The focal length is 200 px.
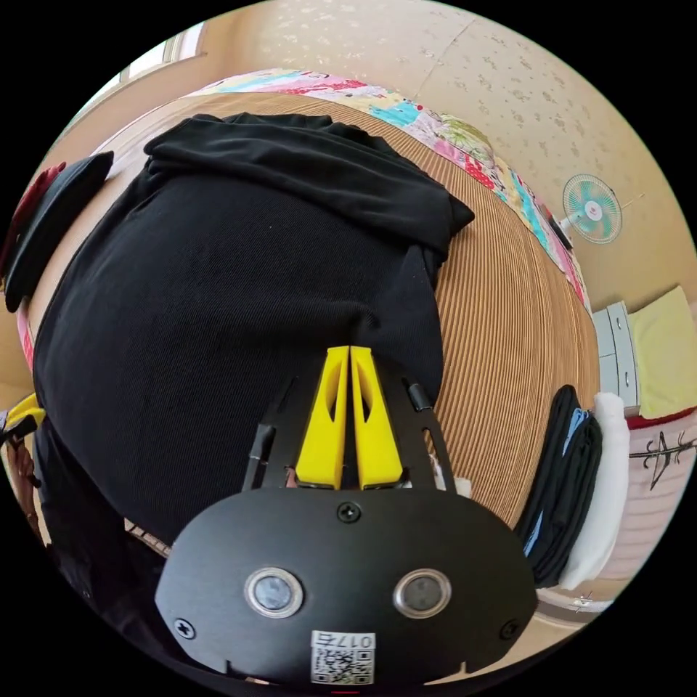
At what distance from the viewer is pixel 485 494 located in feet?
0.632

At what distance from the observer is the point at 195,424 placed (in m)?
0.125

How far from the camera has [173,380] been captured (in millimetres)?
123

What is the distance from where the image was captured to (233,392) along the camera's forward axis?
0.139 m

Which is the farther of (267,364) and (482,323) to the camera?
(482,323)

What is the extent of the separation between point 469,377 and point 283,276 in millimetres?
230

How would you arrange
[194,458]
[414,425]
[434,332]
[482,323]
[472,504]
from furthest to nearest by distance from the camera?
[482,323] > [434,332] > [194,458] > [414,425] > [472,504]

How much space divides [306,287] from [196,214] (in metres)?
0.155

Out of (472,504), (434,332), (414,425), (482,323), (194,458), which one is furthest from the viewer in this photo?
(482,323)

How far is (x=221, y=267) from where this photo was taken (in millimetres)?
149

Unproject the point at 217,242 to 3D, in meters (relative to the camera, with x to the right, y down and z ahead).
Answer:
(-0.125, -0.107, 0.151)

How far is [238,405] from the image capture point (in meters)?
0.139

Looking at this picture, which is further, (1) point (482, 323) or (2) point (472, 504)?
(1) point (482, 323)

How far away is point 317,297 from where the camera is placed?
0.569 feet

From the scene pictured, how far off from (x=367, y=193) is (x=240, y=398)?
0.887ft

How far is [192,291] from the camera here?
13.8cm

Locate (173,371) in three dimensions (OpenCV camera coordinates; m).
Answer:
(-0.138, 0.012, 0.125)

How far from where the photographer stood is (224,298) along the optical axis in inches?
5.79

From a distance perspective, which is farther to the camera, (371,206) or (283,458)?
(371,206)

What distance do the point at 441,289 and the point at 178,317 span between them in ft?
0.931

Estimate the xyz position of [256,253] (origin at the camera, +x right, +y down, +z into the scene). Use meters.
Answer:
(-0.085, -0.094, 0.162)

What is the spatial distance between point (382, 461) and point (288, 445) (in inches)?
1.32

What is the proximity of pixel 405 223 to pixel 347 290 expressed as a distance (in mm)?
116
